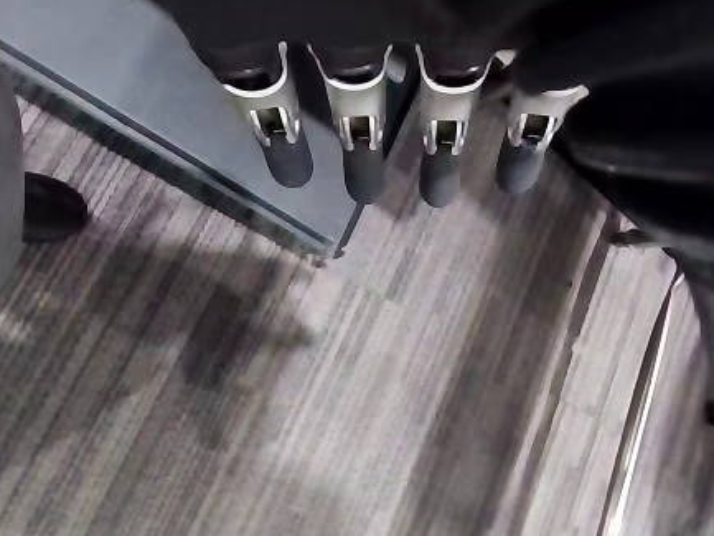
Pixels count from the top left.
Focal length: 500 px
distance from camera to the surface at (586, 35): 6.1 centimeters
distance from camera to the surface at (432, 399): 70.0 centimeters
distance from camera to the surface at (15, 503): 52.7 centimeters
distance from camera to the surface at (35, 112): 55.9 centimeters
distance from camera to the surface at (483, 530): 72.0 centimeters
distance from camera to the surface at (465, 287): 73.2 centimeters
